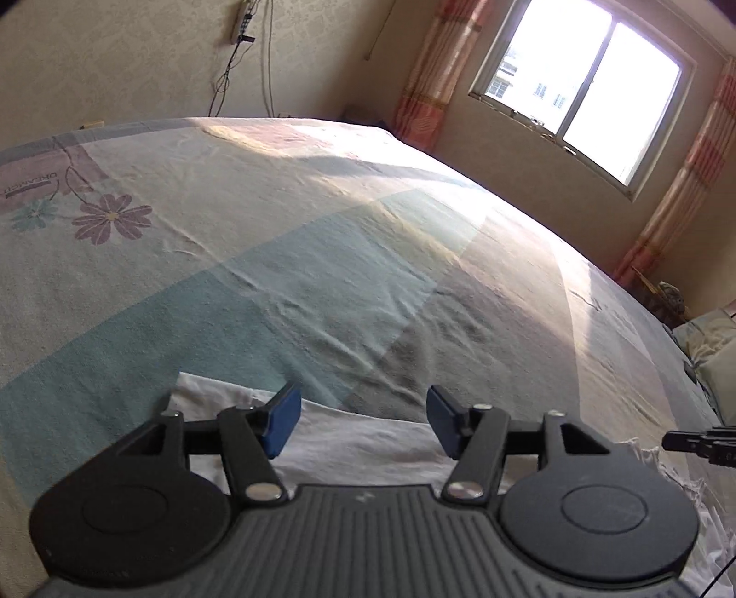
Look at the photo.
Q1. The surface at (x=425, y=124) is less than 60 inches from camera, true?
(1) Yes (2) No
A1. (2)

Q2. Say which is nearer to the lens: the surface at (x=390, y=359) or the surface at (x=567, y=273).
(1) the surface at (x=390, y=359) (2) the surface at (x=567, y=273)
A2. (1)

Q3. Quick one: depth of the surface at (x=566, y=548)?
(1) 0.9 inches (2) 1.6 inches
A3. (2)

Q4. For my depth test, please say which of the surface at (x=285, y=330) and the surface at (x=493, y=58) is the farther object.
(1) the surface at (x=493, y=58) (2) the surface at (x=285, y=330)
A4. (1)

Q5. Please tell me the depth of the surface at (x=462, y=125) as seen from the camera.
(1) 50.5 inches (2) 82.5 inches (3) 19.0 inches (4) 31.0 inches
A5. (2)

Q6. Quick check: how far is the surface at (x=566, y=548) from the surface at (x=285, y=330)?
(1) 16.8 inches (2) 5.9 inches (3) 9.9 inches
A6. (3)

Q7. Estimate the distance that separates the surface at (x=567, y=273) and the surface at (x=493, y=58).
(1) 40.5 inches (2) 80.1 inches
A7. (2)

